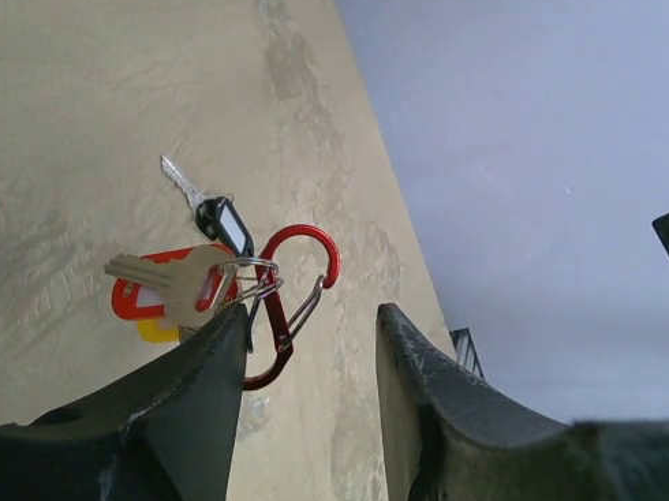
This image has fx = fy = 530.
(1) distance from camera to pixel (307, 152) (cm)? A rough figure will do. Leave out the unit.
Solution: 41
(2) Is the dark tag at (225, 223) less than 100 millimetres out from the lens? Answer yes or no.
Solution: No.
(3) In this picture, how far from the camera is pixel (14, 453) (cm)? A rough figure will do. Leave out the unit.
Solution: 4
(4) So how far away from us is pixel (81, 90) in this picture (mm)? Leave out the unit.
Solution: 230
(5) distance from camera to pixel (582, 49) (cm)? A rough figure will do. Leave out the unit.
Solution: 50
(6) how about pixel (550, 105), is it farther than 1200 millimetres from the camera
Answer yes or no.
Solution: No.
